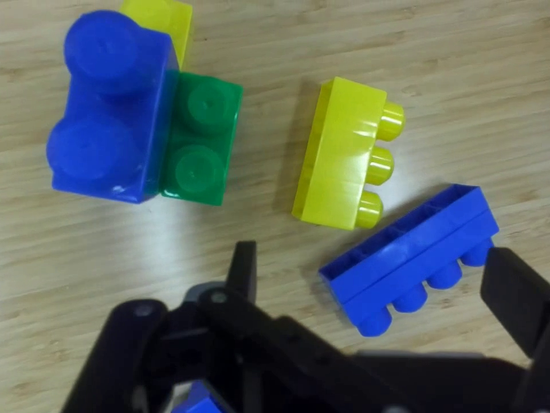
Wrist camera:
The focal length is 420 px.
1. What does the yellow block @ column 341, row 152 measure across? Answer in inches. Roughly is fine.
2in or so.
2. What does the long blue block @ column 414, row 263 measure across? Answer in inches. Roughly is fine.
2in or so.
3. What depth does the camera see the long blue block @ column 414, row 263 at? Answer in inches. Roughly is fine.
I'd estimate 11in.
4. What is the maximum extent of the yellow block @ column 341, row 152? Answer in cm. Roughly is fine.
Estimated 9cm.
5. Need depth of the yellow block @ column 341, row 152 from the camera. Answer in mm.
Its depth is about 265mm.
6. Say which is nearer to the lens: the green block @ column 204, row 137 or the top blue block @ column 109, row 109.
Should be the top blue block.
